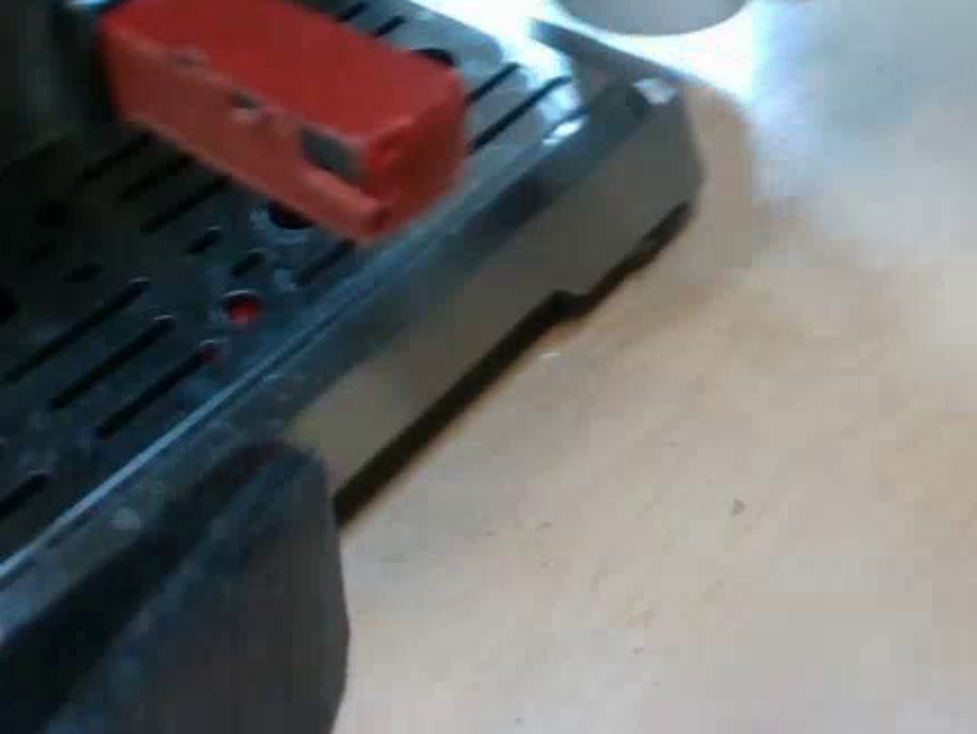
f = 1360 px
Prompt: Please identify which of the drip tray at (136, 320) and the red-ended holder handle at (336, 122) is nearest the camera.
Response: The red-ended holder handle

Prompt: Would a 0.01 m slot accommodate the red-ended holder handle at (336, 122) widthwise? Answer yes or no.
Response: No

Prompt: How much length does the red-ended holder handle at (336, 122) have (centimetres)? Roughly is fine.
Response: 5 cm

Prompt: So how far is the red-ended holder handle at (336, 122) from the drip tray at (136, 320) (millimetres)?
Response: 196 mm

